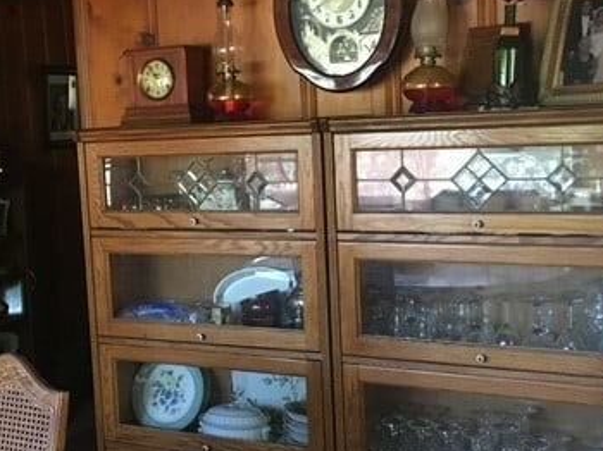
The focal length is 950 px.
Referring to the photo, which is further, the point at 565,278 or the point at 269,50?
the point at 269,50

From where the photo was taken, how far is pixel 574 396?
2397 mm

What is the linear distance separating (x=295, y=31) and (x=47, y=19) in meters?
2.36

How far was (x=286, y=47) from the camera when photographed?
2.96 metres

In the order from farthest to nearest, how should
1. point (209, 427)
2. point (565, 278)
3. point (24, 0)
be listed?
point (24, 0), point (209, 427), point (565, 278)

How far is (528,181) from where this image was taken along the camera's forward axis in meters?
2.48

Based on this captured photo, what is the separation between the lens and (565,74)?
2.51 metres

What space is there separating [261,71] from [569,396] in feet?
4.57

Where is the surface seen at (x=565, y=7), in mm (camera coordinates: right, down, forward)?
(704, -582, 2568)

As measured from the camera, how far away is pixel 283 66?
9.95 feet

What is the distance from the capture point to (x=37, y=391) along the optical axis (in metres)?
1.99

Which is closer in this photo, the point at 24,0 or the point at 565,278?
the point at 565,278

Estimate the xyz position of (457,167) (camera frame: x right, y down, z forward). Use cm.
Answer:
(41, -15, 256)

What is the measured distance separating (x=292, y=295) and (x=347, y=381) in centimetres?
31

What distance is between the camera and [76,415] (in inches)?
191

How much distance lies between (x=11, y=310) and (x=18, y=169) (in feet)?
2.30

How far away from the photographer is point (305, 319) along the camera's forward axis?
2707 mm

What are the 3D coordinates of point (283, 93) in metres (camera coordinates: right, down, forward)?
(-0.06, -0.42, 3.05)

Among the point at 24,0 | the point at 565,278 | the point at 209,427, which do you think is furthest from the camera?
the point at 24,0

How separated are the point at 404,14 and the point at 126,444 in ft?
5.28

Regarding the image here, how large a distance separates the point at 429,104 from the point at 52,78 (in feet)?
9.34

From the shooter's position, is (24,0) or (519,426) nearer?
(519,426)

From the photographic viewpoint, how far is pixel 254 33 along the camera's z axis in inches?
121
